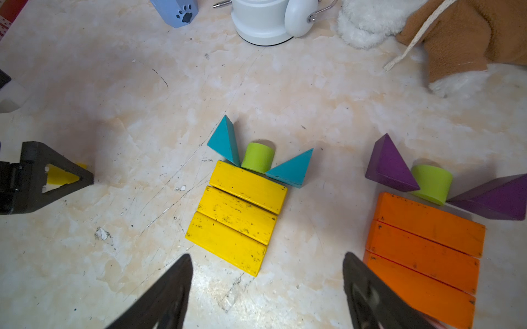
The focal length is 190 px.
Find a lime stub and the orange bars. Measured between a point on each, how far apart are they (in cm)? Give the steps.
Lime stub: pixel (257, 158), depth: about 21.6 cm
Orange bars: pixel (425, 245), depth: about 17.5 cm
Offset across the image: about 17.8 cm
Depth offset = 21.6 - 17.5 = 4.1 cm
Distance = sqrt(offset across the image^2 + depth offset^2) = sqrt(17.8^2 + 4.1^2) = 18.3 cm
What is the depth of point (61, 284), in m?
0.232
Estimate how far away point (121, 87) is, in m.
0.290
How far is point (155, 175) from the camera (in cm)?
24.8
